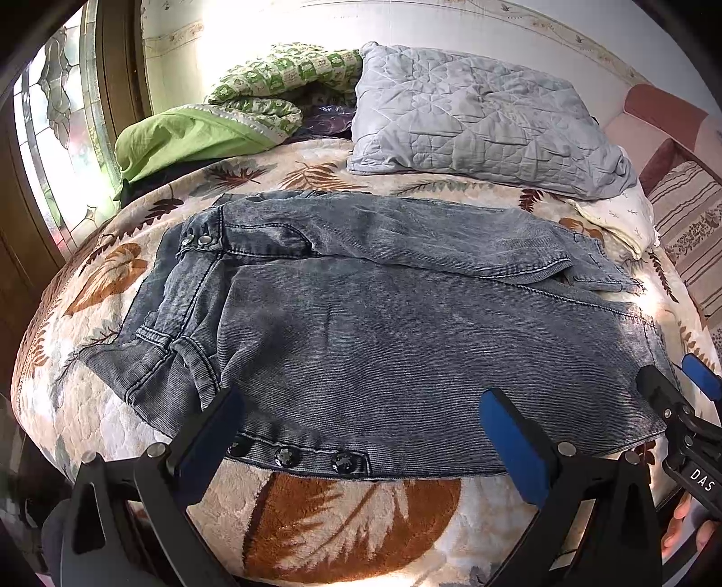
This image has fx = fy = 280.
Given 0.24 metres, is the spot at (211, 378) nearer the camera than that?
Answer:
Yep.
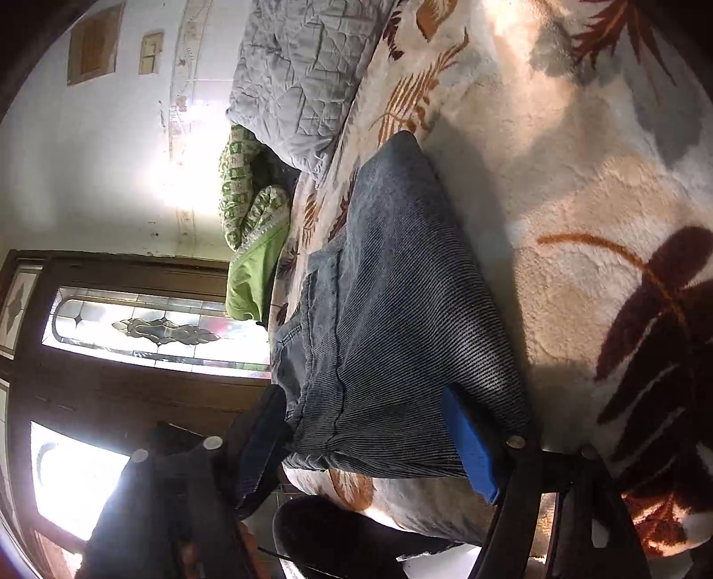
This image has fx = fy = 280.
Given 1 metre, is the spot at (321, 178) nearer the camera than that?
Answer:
Yep.
